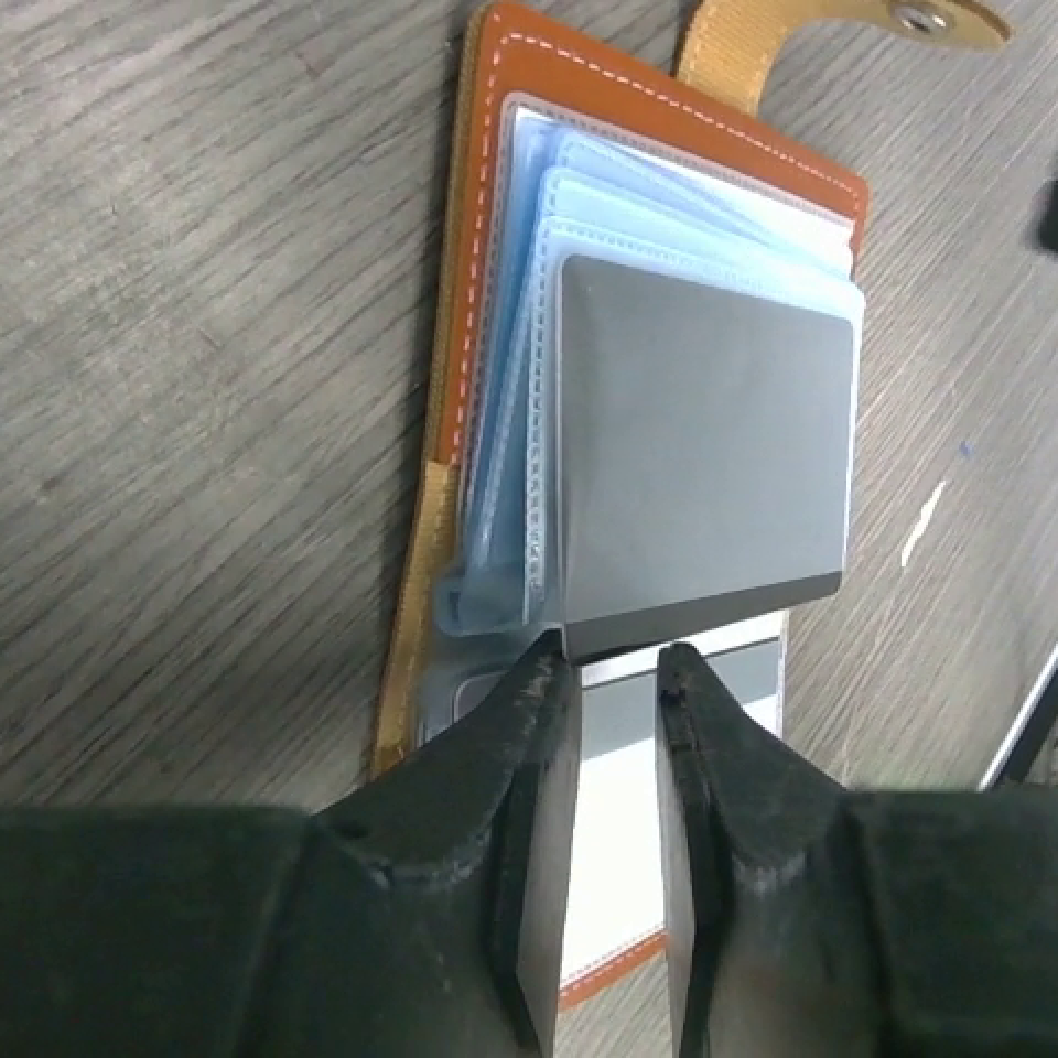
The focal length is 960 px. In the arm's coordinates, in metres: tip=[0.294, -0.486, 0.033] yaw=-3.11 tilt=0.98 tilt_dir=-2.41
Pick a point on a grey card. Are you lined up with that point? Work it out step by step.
Grey card: pixel (699, 369)
Spot straight below the gripper: (605, 647)
Offset right in the image ≈ 0.022 m
Offset up in the image ≈ 0.041 m
Image right, in the arm's axes = (cos(yaw), sin(yaw)) = (cos(-3.11), sin(-3.11)) = (-1.000, -0.032)
Image up, in the arm's axes = (-sin(yaw), cos(yaw)) = (0.032, -1.000)
Move = offset right × image right + offset up × image up = 0.022 × (-1.000, -0.032) + 0.041 × (0.032, -1.000) = (-0.021, -0.042) m
New position = tip + move = (0.294, -0.486) + (-0.021, -0.042) = (0.273, -0.528) m
Length of the move = √((-0.021)² + (-0.042)²) = 0.047 m
Lined up (within 0.02 m)? 0.047 ≥ 0.02, so no
